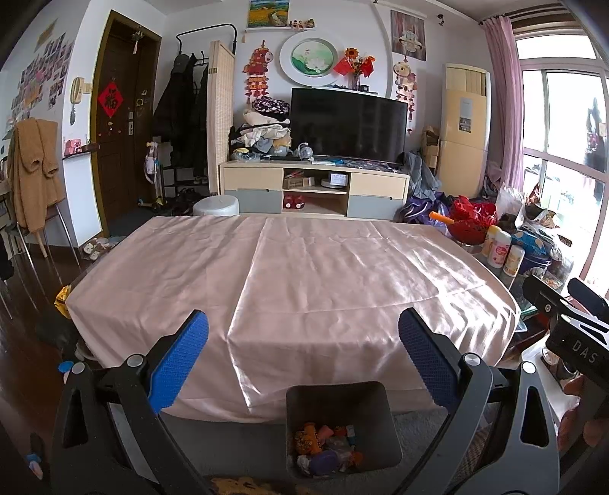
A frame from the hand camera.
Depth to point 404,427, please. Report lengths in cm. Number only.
45.8
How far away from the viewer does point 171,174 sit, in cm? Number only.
198.4
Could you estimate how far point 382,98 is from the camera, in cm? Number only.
177.7
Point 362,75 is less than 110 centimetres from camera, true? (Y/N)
N
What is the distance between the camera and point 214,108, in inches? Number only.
54.5
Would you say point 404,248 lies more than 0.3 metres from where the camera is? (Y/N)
Y
